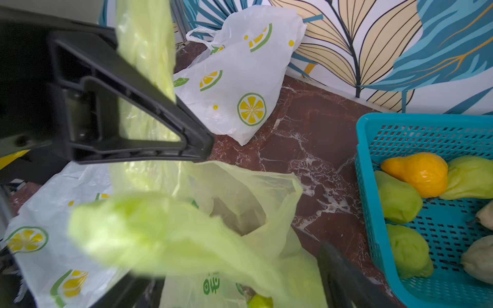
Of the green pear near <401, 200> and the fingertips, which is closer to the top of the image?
The green pear near <401, 200>
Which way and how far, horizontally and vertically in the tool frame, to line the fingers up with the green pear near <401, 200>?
Right by 9.9 inches, down by 3.9 inches
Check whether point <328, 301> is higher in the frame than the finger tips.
No
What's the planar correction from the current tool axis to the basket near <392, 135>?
Right by 11.1 inches, down by 1.3 inches
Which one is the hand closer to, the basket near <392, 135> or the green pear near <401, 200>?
Nearer: the green pear
